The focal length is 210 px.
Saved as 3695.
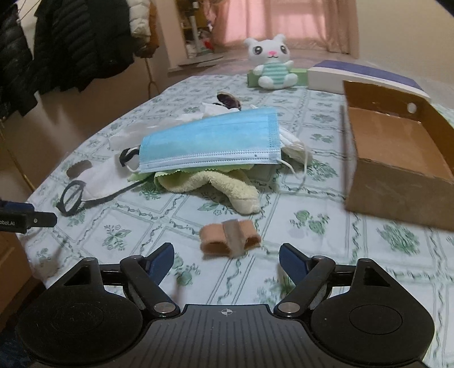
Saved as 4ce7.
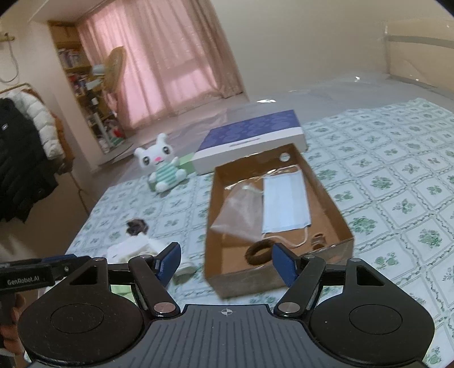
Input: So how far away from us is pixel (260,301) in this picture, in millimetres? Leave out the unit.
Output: 284
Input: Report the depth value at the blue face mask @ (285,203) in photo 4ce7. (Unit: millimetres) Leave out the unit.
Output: 430
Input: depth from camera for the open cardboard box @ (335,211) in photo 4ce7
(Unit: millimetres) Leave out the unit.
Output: 305
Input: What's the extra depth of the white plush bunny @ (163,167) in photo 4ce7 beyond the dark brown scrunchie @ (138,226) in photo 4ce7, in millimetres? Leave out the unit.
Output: 145
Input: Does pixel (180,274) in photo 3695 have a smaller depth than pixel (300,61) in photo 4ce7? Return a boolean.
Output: true
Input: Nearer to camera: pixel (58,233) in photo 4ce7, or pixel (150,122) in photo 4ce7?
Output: pixel (58,233) in photo 4ce7
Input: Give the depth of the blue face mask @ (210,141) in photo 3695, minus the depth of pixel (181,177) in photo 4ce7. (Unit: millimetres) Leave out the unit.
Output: -443
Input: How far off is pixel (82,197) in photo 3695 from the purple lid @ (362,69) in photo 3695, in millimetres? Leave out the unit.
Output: 791
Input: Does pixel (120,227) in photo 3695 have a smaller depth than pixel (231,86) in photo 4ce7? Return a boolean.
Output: true
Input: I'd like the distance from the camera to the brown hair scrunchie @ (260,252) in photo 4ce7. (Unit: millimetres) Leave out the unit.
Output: 361
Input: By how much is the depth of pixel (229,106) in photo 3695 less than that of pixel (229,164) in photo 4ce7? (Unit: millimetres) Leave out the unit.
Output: 141
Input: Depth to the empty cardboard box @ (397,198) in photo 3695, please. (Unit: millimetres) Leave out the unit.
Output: 158
